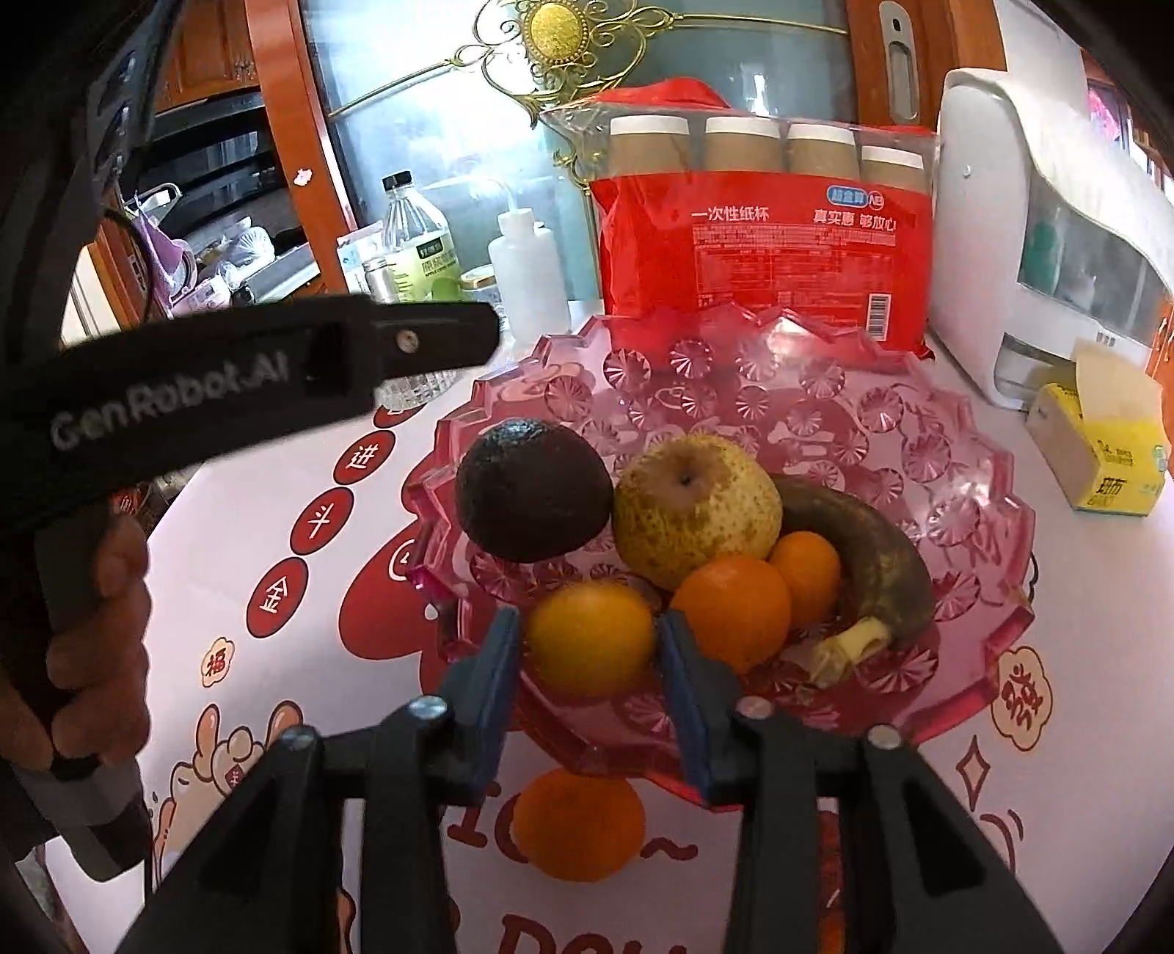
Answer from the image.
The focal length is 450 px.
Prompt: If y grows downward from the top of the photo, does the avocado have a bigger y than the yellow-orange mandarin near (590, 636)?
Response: No

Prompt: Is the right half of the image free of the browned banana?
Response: No

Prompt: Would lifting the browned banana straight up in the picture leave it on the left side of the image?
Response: No

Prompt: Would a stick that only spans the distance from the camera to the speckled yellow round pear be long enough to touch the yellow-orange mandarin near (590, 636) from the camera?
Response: Yes

